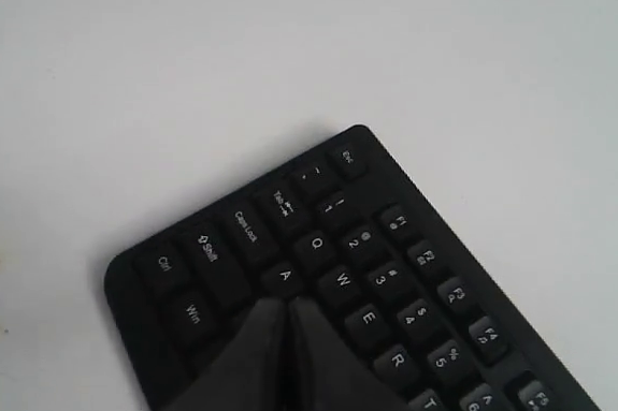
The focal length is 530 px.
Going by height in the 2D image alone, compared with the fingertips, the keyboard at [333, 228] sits higher.
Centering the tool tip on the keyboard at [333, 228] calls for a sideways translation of 2.3 cm right.
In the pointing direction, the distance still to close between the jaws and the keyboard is 11.1 cm.
